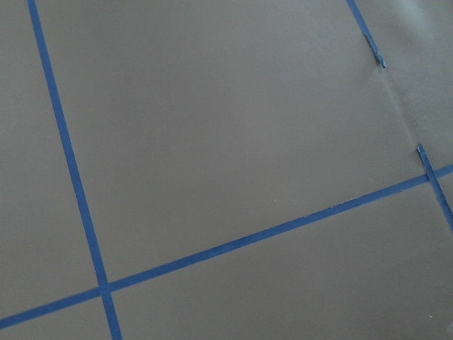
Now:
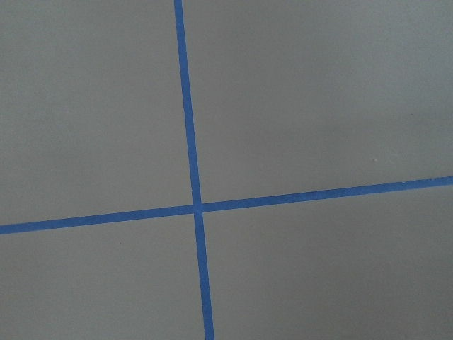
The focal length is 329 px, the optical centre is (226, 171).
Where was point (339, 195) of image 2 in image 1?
[246, 243]
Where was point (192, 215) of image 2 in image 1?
[99, 298]
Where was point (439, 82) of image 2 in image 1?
[320, 114]
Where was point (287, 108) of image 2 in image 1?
[180, 166]
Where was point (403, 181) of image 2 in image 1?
[305, 216]
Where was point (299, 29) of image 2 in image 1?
[178, 86]
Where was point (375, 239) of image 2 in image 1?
[289, 279]
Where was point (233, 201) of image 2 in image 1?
[141, 273]
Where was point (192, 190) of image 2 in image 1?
[96, 271]
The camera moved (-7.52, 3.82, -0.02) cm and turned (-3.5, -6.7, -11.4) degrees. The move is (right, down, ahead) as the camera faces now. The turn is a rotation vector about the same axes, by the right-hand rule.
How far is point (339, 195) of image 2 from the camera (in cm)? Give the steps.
In image 1: (246, 243)
Lens distortion: small
With the camera's turn undone = (246, 243) rotated by (3.5, 6.7, 11.4) degrees = (272, 229)
Parallax in x = 272 - 339 = -67 px
Pixels from centre = 272 - 226 = 46 px
Depth = (focal length * move right - pixels from centre * move ahead) / parallax = (329 * (-7.52) - 46 * (-0.02)) / (-67) = (-2474.08 - (-0.92)) / (-67) = -2473.16 / (-67) = 36.9 cm
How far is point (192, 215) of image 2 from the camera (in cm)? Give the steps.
In image 1: (99, 298)
Lens distortion: small
With the camera's turn undone = (99, 298) rotated by (3.5, 6.7, 11.4) degrees = (124, 249)
Parallax in x = 124 - 192 = -68 px
Pixels from centre = 124 - 226 = -102 px
Depth = (focal length * move right - pixels from centre * move ahead) / parallax = (329 * (-7.52) - (-102) * (-0.02)) / (-68) = (-2474.08 - 2.04) / (-68) = -2476.12 / (-68) = 36.4 cm
